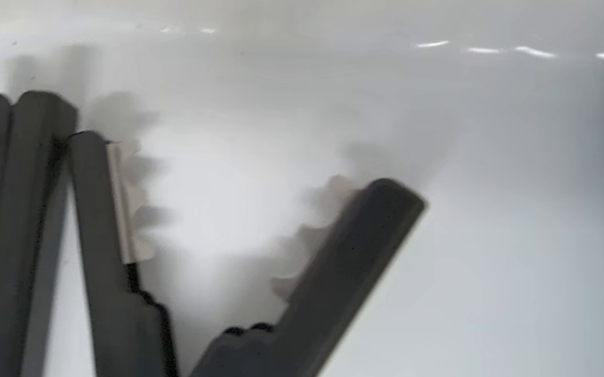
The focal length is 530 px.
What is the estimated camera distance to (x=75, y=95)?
0.672ft

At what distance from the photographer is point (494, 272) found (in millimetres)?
205

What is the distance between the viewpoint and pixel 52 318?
19.6cm

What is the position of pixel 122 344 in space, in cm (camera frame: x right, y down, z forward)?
(-6.1, 5.1, 17.6)

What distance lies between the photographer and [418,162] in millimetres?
208

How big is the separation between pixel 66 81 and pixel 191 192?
70mm

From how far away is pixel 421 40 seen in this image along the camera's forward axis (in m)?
0.208

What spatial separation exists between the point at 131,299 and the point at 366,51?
119mm

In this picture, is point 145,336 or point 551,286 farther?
point 551,286

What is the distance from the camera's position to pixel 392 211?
179 mm

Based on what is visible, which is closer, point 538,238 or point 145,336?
point 145,336

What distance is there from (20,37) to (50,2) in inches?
0.98

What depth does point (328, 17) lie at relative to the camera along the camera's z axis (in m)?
0.200

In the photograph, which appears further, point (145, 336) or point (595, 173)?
point (595, 173)

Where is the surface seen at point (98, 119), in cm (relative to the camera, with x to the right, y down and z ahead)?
(-8.3, -2.7, 20.4)

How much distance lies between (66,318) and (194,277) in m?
0.055

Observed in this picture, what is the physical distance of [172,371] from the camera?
7.18 inches

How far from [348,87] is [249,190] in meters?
0.050

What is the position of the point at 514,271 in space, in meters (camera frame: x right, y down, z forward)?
(0.063, 0.024, 0.206)

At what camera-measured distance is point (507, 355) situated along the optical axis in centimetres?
20.3

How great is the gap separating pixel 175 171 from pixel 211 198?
17 mm
